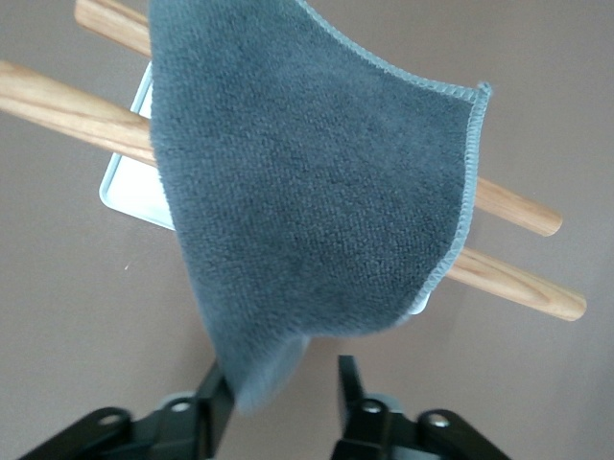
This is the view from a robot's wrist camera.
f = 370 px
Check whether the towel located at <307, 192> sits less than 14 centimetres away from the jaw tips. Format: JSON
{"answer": true}

